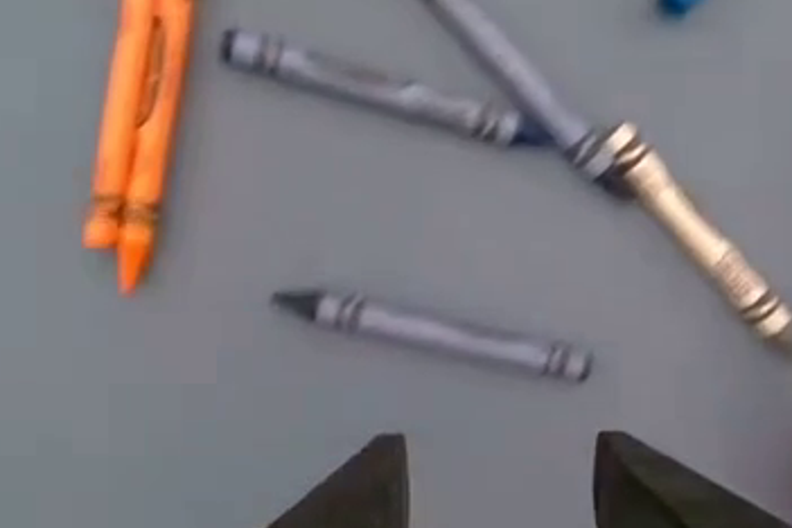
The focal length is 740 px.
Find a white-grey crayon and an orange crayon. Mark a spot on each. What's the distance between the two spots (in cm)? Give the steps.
White-grey crayon: at (339, 312), depth ≈ 20.4 cm
Orange crayon: at (104, 197), depth ≈ 19.0 cm
Offset in the image plane ≈ 6.6 cm
Depth offset = 20.4 - 19.0 = 1.4 cm
Distance = √(offset in the image plane² + depth offset²) = √(6.6² + 1.4²) = 6.7 cm
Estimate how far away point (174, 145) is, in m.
0.198
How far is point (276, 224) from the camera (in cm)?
20.3
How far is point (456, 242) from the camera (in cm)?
20.9
